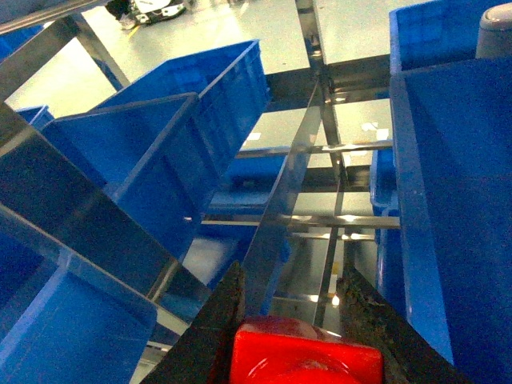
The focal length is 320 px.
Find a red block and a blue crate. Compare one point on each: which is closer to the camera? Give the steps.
Red block: at (278, 350), depth ≈ 7.3 cm
Blue crate: at (445, 142), depth ≈ 43.9 cm
Depths: 7.3 < 43.9
Closer: red block
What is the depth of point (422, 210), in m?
0.234
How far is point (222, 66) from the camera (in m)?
0.903
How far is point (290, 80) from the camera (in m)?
0.897
